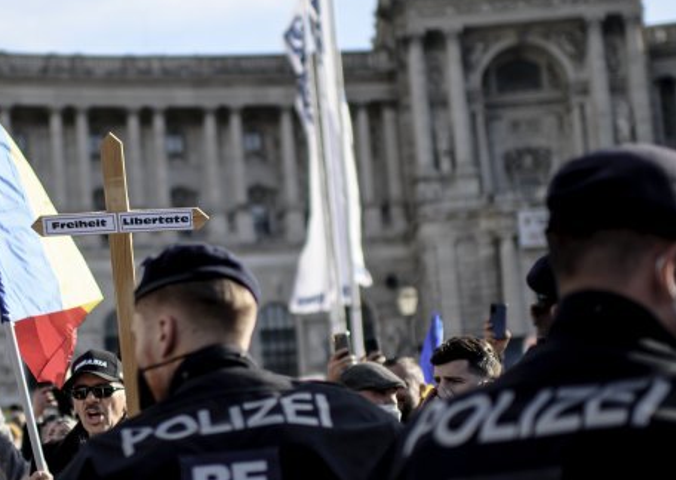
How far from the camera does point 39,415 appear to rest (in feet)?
50.8

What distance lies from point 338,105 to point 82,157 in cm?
3428

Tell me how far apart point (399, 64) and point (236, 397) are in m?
55.9

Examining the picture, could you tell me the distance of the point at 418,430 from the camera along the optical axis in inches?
134

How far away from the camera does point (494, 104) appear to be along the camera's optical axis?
58.2 meters

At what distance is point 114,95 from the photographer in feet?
190

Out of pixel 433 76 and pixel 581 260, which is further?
pixel 433 76

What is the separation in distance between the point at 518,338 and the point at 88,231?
8316 millimetres

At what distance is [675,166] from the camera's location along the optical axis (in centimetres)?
336

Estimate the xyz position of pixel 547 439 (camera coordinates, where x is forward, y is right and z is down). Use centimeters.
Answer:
(314, 47, 45)

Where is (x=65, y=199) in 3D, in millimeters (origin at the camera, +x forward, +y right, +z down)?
(57066, -11282, -1693)

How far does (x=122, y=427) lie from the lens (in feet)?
14.3

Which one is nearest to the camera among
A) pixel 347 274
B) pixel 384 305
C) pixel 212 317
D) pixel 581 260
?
pixel 581 260

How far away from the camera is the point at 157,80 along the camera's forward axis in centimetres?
5817

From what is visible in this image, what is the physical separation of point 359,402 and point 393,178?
55526 millimetres

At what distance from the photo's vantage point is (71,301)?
982cm

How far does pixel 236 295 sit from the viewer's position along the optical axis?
15.1ft

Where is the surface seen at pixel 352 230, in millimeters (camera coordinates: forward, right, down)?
(24985, 250, -173)

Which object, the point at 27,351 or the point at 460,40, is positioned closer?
the point at 27,351

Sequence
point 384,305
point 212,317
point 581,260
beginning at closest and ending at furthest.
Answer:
point 581,260, point 212,317, point 384,305

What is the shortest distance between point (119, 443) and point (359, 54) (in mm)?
57056

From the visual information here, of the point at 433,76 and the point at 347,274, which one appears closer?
the point at 347,274

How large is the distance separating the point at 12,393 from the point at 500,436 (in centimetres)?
4908
